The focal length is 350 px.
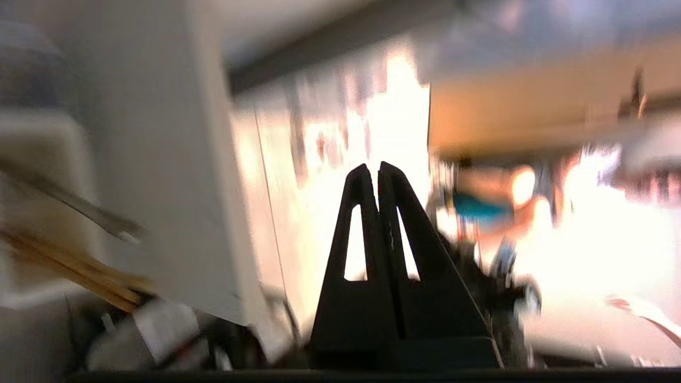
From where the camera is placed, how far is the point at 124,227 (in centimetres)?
30.7

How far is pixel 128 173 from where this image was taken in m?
0.30

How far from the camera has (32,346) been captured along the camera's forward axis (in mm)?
734

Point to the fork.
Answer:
(80, 205)

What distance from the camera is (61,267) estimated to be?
0.32 metres

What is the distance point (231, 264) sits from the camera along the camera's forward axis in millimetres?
238

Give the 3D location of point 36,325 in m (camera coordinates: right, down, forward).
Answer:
(-0.656, 0.281, 0.741)

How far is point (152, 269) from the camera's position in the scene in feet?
0.98

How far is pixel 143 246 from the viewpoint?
30.1 centimetres

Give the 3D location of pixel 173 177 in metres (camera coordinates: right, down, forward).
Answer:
(-0.127, -0.014, 0.262)

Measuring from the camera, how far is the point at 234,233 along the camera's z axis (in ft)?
0.78
